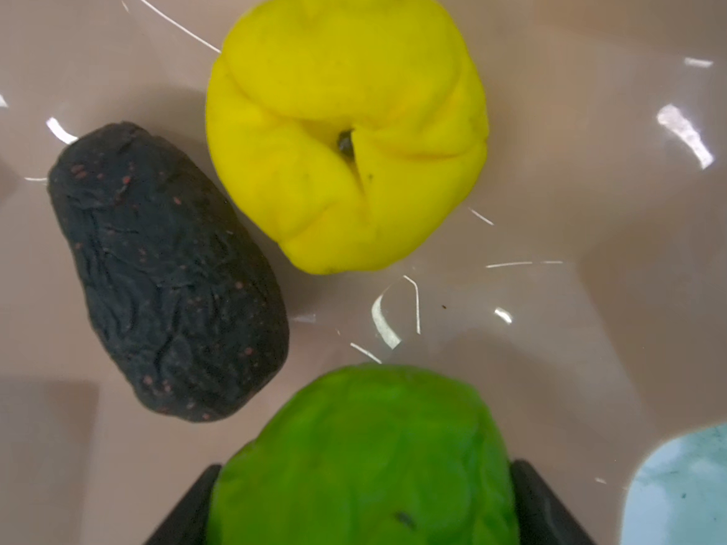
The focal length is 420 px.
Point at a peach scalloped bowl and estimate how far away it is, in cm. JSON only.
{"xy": [628, 288], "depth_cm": 12.2}
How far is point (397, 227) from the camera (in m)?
0.10
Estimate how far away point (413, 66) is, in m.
0.09
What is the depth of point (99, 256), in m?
0.11
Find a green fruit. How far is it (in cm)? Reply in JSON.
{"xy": [362, 527], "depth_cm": 6.6}
